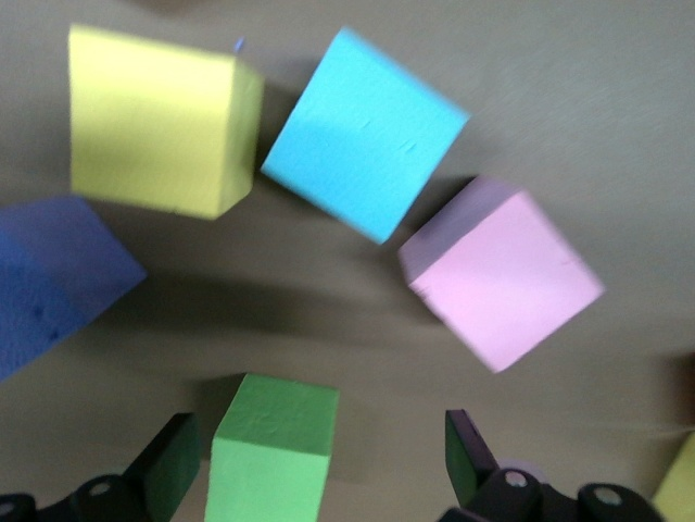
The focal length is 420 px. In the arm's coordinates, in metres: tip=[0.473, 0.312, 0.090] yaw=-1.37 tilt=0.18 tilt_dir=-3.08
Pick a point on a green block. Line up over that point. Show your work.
Green block: pixel (274, 437)
Where the gripper would land: (334, 315)
Offset right in the image ≈ -0.030 m
Offset up in the image ≈ -0.046 m
Image right, in the arm's axes = (cos(yaw), sin(yaw)) = (cos(-1.37), sin(-1.37)) = (0.199, -0.980)
Image up, in the arm's axes = (-sin(yaw), cos(yaw)) = (0.980, 0.199)
Move = offset right × image right + offset up × image up = -0.030 × (0.199, -0.980) + (-0.046) × (0.980, 0.199) = (-0.051, 0.020) m
Goal = tip + move = (0.473, 0.312) + (-0.051, 0.020) = (0.422, 0.332) m
Distance to move = √((-0.051)² + 0.020²) = 0.055 m
Already lined up (within 0.02 m)? 0.055 ≥ 0.02, so no
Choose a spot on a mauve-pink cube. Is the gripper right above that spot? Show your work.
Mauve-pink cube: pixel (491, 265)
Where the gripper would land: (334, 315)
Offset right in the image ≈ 0.072 m
Offset up in the image ≈ 0.050 m
Image right, in the arm's axes = (cos(yaw), sin(yaw)) = (cos(-1.37), sin(-1.37)) = (0.199, -0.980)
Image up, in the arm's axes = (-sin(yaw), cos(yaw)) = (0.980, 0.199)
Move = offset right × image right + offset up × image up = 0.072 × (0.199, -0.980) + 0.050 × (0.980, 0.199) = (0.063, -0.061) m
Goal = tip + move = (0.473, 0.312) + (0.063, -0.061) = (0.536, 0.251) m
Distance to move = √(0.063² + (-0.061)²) = 0.088 m
Lined up (within 0.02 m)? 0.088 ≥ 0.02, so no
